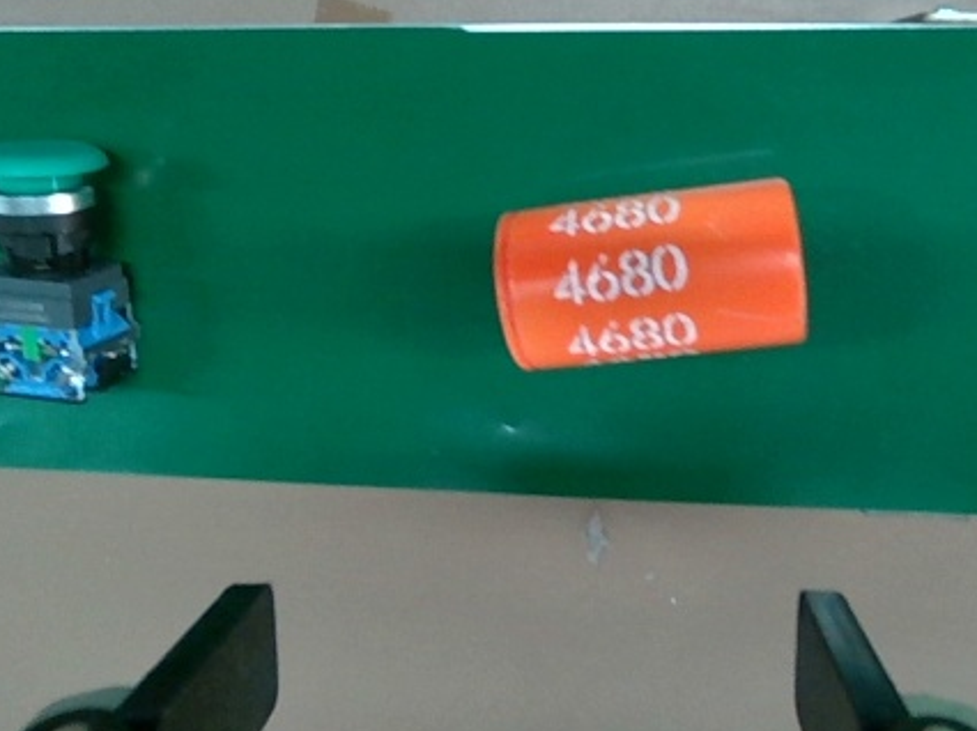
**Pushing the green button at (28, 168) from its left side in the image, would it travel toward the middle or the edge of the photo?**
The middle

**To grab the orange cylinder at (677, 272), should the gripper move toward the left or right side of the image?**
Right

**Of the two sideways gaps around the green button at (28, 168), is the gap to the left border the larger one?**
No

